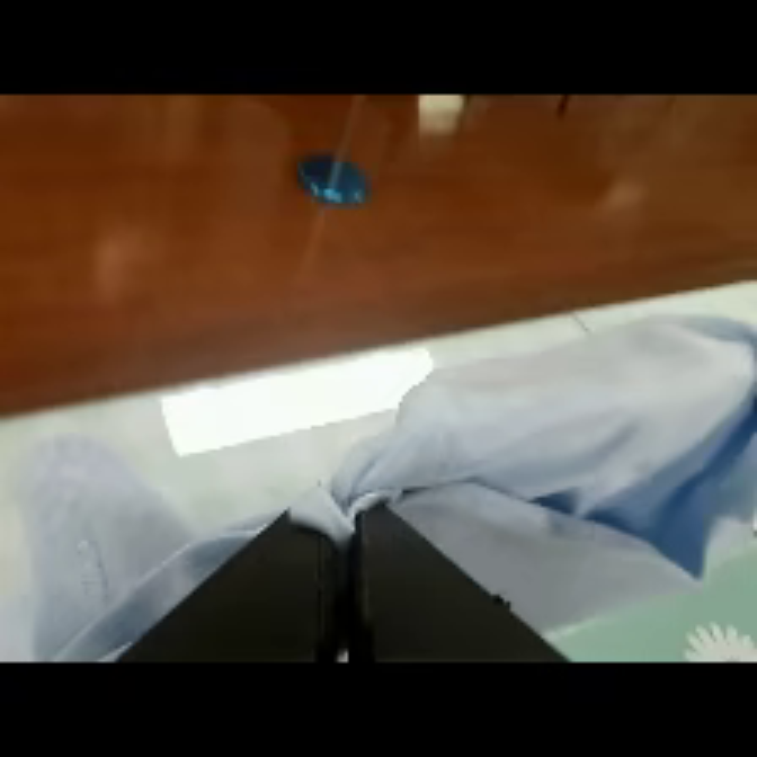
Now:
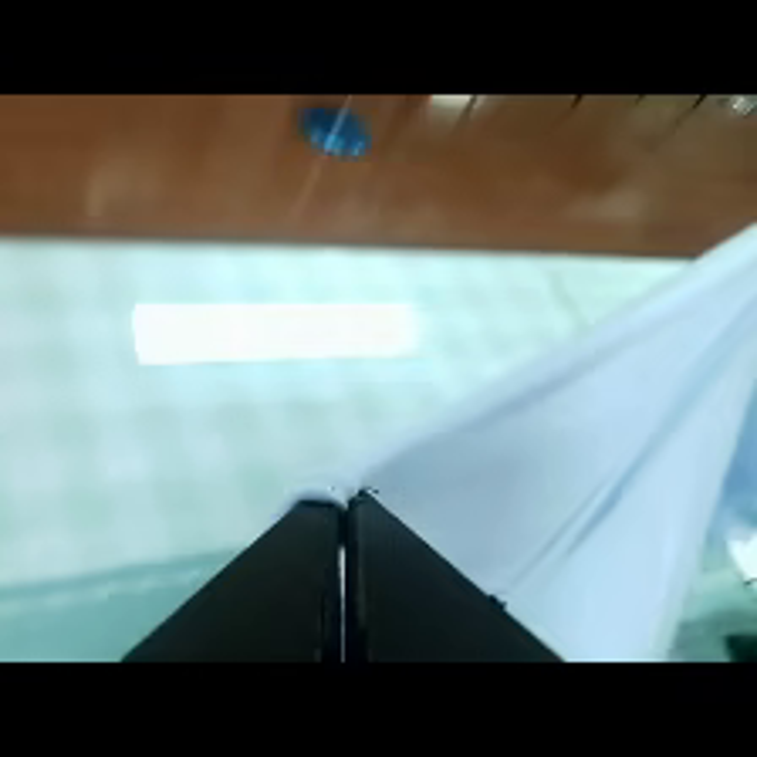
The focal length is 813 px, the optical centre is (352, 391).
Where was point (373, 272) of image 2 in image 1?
[413, 374]
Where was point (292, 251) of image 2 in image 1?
[332, 370]
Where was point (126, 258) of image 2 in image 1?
[178, 412]
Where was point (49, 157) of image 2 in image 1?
[85, 322]
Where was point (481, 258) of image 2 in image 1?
[512, 337]
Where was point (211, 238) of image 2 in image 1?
[252, 372]
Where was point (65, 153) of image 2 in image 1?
[100, 315]
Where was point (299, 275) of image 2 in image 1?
[343, 394]
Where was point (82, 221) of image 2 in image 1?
[129, 382]
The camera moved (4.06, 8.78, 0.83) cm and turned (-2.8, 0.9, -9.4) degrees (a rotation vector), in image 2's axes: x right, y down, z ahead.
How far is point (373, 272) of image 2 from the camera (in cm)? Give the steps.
Match in image 1: (413, 374)
Lens distortion: small
With the camera's turn undone = (413, 374) rotated by (2.8, -0.9, 9.4) degrees = (406, 344)
Shift in y = 344 - 272 = 72 px
Pixels from centre = 344 - 391 = -47 px
Depth = (focal length * move down - pixels from centre * move ahead) / shift = (813 * 8.78 - (-47) * 0.83) / 72 = (7138.14 - (-39.01)) / 72 = 7177.15 / 72 = 99.7 cm
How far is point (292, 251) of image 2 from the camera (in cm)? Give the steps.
Match in image 1: (332, 370)
Lens distortion: small
With the camera's turn undone = (332, 370) rotated by (2.8, -0.9, 9.4) degrees = (326, 326)
Shift in y = 326 - 251 = 75 px
Pixels from centre = 326 - 391 = -65 px
Depth = (focal length * move down - pixels from centre * move ahead) / shift = (813 * 8.78 - (-65) * 0.83) / 75 = (7138.14 - (-53.95)) / 75 = 7192.09 / 75 = 95.9 cm
